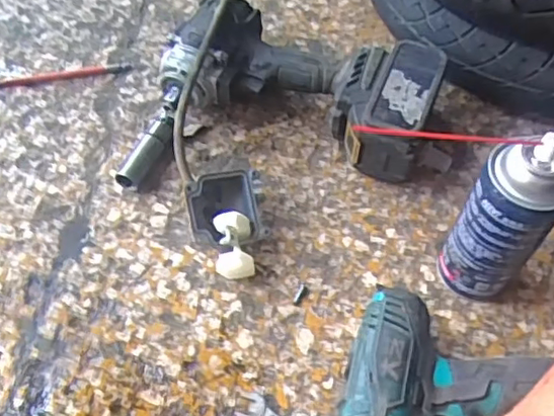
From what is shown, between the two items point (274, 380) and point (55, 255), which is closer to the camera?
point (274, 380)

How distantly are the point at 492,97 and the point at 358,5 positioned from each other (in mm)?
183

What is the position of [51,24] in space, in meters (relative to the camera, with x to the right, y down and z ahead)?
(-0.241, -0.195, 0.664)

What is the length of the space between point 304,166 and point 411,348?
8.05 inches

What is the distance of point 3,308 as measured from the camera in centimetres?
49.8

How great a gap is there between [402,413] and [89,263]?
27.8cm

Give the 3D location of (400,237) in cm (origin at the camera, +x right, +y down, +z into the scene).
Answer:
(10.6, 2.5, 54.3)

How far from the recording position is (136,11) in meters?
0.675

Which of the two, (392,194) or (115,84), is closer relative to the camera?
(392,194)

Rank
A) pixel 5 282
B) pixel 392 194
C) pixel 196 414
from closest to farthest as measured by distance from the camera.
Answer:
pixel 196 414, pixel 5 282, pixel 392 194

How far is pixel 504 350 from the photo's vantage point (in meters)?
0.491

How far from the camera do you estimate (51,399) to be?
1.524ft

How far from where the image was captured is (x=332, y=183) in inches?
22.42

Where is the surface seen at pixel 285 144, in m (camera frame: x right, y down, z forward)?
(0.008, -0.060, 0.590)

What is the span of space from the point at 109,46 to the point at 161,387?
363mm

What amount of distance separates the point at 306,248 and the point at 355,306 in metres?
0.065

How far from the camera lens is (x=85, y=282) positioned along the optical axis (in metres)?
0.514

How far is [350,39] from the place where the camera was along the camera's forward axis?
65.6 centimetres

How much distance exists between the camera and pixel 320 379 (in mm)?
479

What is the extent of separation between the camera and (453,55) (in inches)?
22.52

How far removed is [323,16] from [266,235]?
0.900ft

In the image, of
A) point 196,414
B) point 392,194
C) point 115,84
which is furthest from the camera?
point 115,84

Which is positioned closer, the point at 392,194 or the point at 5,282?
the point at 5,282
